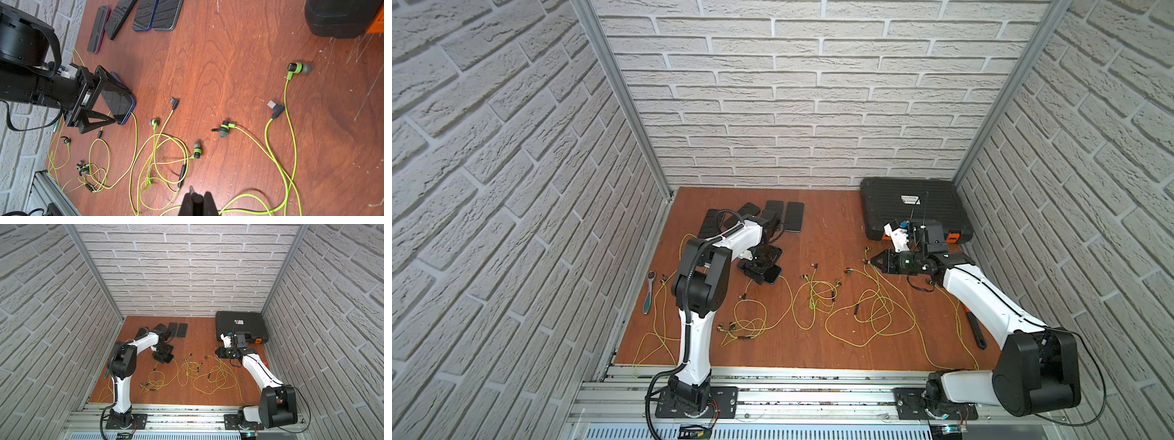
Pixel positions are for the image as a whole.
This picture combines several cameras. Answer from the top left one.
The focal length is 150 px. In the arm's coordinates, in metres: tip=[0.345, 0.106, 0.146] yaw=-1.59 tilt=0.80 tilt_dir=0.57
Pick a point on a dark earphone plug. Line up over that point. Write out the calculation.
Dark earphone plug: at (197, 208)
Spot straight below the gripper: (199, 202)
Offset right in the picture: about 0.007 m
Offset up in the picture: about 0.003 m
Picture right, in the arm's axes = (cos(yaw), sin(yaw)) = (cos(-1.59), sin(-1.59)) = (-0.019, -1.000)
Picture up, in the arm's axes = (-sin(yaw), cos(yaw)) = (1.000, -0.019)
Move = offset right * picture right + offset up * picture up = 0.007 * (-0.019, -1.000) + 0.003 * (1.000, -0.019) = (0.003, -0.007) m
Goal = tip + move = (0.345, 0.106) + (0.003, -0.007) = (0.348, 0.099) m
Length of the move = sqrt(0.003^2 + (-0.007)^2) = 0.008 m
Lined up to begin with (within 0.02 m)? 0.008 < 0.02, so yes
